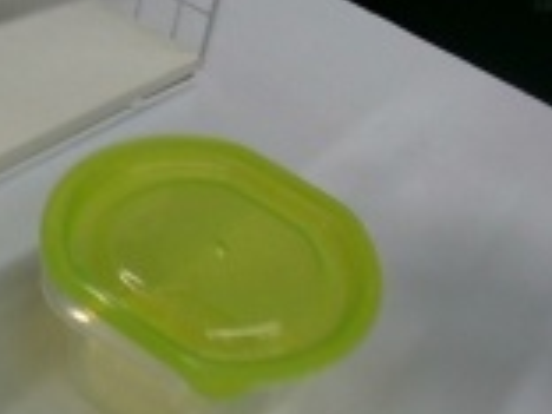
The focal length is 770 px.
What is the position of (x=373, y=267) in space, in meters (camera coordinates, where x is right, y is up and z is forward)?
(0.031, -0.019, 0.248)

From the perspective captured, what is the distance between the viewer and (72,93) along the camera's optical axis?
1.177 feet

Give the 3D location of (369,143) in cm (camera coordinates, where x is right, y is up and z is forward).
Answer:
(5.1, 3.5, 43.5)

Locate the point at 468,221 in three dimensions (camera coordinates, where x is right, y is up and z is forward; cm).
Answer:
(9.9, -0.8, 40.5)

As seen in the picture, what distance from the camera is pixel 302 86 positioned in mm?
463

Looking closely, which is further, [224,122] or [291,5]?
[291,5]

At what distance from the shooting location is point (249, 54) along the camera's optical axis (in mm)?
473

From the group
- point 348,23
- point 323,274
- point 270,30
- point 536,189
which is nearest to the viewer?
point 323,274

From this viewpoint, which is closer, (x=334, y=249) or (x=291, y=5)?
(x=334, y=249)

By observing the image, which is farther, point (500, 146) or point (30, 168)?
point (500, 146)

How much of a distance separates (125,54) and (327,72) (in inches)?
5.46

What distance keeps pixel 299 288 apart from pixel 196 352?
0.050 metres

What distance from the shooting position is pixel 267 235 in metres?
0.253

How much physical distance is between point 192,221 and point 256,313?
41 mm

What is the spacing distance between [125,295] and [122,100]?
0.598ft

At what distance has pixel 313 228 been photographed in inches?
10.19

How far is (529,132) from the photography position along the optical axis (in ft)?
1.665

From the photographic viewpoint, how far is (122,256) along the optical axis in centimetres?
22.7

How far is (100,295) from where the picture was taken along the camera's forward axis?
20.3cm

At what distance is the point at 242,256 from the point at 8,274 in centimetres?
9.8

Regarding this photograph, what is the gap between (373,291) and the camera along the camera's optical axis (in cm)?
24.0

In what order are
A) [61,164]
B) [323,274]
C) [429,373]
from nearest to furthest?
[323,274] → [429,373] → [61,164]
